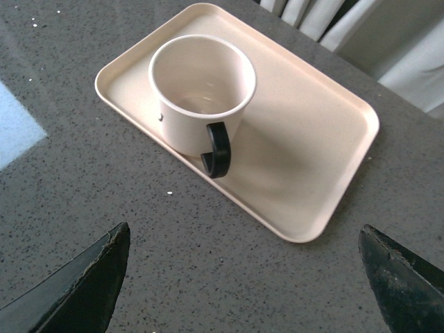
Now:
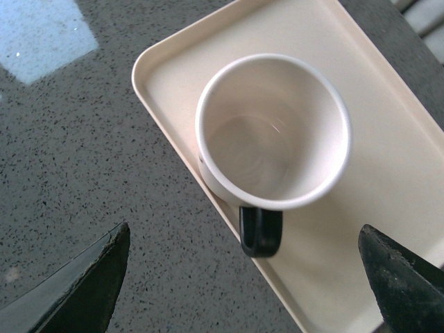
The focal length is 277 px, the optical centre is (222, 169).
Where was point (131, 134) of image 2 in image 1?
[104, 130]
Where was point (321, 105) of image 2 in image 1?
[232, 61]
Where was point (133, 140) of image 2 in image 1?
[106, 134]
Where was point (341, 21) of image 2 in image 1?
[239, 27]
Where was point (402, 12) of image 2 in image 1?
[279, 16]
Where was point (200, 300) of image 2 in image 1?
[191, 236]
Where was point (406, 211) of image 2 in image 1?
[326, 136]
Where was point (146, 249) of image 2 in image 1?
[137, 209]
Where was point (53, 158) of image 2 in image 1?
[43, 161]
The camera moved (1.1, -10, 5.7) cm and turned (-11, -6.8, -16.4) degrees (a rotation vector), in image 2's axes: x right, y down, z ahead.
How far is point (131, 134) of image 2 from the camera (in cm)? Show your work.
Same point in image 1: (104, 130)
Lens distortion: small
With the camera's turn undone = (104, 130) rotated by (11, 6.8, 16.4) degrees = (159, 49)
Shift in y = 49 - 134 = -85 px
Pixels from centre = 49 - 169 = -120 px
Depth = (focal length * move down - pixels from centre * move ahead) / shift = (277 * (-10) - (-120) * 5.7) / (-85) = (-2770 - (-684)) / (-85) = -2086 / (-85) = 24.5 cm
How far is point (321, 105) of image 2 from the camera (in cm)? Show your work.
Same point in image 1: (232, 61)
Lens distortion: small
With the camera's turn undone = (232, 61) rotated by (11, 6.8, 16.4) degrees = (310, 5)
Shift in y = 5 - 105 = -100 px
Pixels from centre = 5 - 169 = -164 px
Depth = (focal length * move down - pixels from centre * move ahead) / shift = (277 * (-10) - (-164) * 5.7) / (-100) = (-2770 - (-934.8)) / (-100) = -1835.2 / (-100) = 18.4 cm
